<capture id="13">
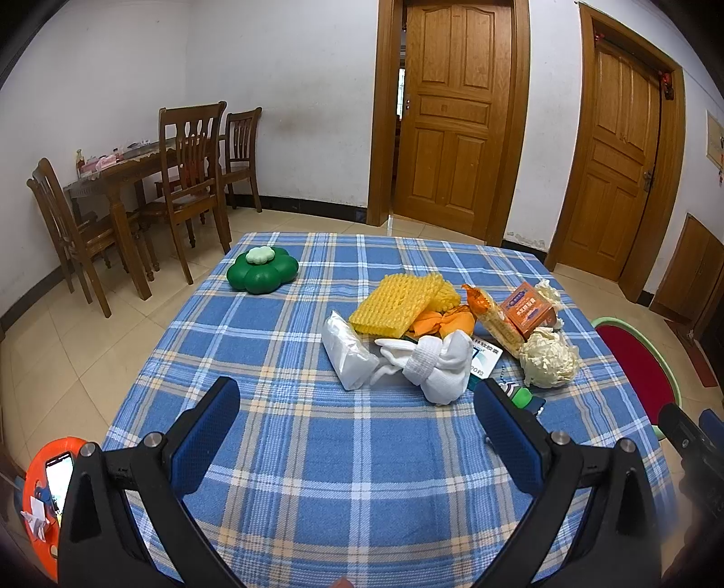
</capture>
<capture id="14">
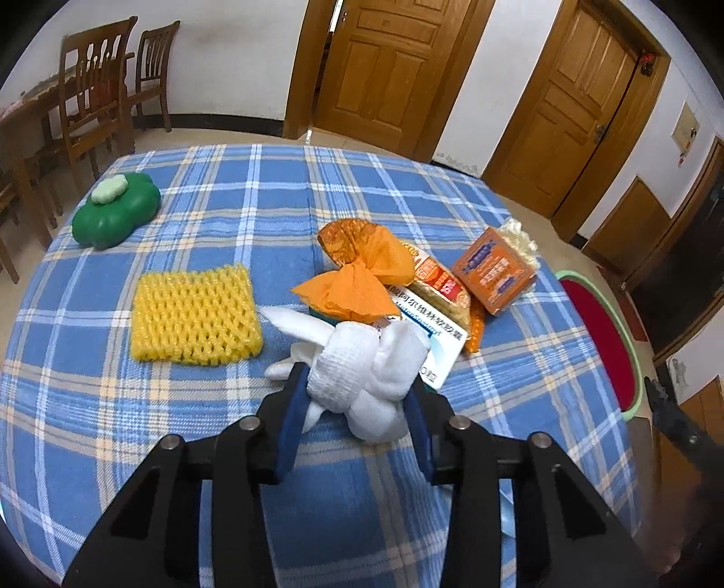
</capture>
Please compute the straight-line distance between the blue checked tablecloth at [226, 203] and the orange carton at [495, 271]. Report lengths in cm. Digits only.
23
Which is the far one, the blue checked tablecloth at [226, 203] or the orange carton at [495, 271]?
blue checked tablecloth
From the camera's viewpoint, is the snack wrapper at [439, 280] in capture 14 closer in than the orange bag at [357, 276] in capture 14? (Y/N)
N.
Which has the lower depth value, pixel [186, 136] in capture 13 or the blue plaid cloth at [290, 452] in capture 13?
blue plaid cloth at [290, 452] in capture 13
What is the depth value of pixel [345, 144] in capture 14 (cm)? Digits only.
170
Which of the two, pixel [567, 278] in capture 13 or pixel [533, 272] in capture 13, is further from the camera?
pixel [567, 278] in capture 13
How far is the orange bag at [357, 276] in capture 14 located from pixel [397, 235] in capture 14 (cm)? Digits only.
11
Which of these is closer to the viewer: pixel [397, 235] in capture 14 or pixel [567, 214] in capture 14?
pixel [397, 235] in capture 14
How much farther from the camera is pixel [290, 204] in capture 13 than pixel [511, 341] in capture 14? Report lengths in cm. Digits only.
199
